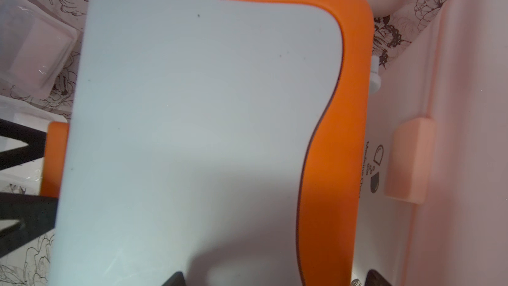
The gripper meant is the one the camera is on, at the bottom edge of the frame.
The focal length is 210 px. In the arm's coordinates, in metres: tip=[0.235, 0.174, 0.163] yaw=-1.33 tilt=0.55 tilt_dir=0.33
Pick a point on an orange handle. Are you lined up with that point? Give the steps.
Orange handle: pixel (333, 145)
Going straight down, the gripper lands at: (275, 284)
Offset right in the image ≈ 0.026 m
Offset up in the image ≈ 0.060 m
Image right, in the arm's axes = (cos(yaw), sin(yaw)) = (cos(-1.33), sin(-1.33)) = (0.238, -0.971)
Image up, in the arm's axes = (-sin(yaw), cos(yaw)) = (0.971, 0.238)
Move = offset right × image right + offset up × image up = 0.026 × (0.238, -0.971) + 0.060 × (0.971, 0.238) = (0.064, -0.011) m
Goal = tip + move = (0.235, 0.174) + (0.064, -0.011) = (0.299, 0.163) m
Distance to move = √(0.064² + (-0.011)²) = 0.065 m
Lined up (within 0.02 m)? 0.065 ≥ 0.02, so no
